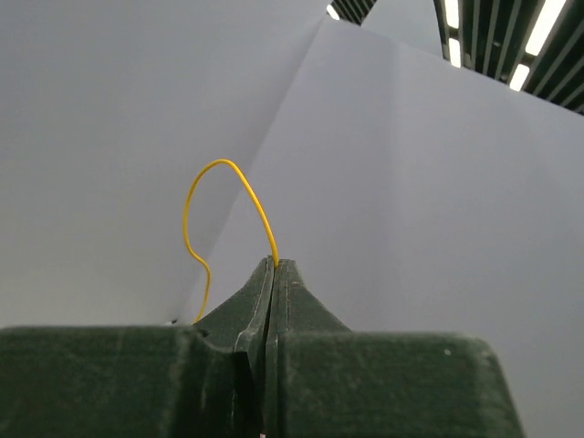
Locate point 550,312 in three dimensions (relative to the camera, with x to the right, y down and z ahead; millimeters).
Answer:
(480, 167, 662)

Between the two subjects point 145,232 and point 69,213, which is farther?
point 145,232

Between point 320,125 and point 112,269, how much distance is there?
56.6cm

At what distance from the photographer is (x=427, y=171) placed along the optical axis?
74.5 cm

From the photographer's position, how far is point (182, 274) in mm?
980

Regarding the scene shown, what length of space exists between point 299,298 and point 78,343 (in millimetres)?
70

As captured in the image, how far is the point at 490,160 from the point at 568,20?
8.146ft

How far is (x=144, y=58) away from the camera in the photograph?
562mm

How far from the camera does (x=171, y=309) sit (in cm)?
103.6

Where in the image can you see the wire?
(248, 190)

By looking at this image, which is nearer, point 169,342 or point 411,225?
point 169,342

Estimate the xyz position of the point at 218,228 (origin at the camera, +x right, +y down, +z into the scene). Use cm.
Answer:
(-21.1, 1.4, 99.5)

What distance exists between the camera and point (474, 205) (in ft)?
2.33

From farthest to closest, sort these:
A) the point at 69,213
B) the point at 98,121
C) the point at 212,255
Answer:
the point at 212,255
the point at 69,213
the point at 98,121

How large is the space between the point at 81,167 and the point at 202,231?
39.7 centimetres

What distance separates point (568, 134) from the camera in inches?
24.99

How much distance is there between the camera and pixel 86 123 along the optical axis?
54.5 centimetres

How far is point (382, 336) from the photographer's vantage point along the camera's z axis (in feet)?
0.11
